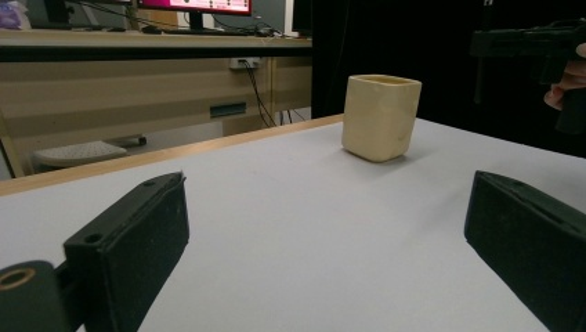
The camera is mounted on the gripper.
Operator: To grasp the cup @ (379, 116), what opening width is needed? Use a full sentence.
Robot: To fit around the cup @ (379, 116), the fingers should spread 9.8 centimeters.
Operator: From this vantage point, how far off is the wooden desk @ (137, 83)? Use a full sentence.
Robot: Relative to the camera, the wooden desk @ (137, 83) sits at a depth of 127.0 centimeters.
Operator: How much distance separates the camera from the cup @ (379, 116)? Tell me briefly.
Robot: The depth at the cup @ (379, 116) is 39.2 centimeters.
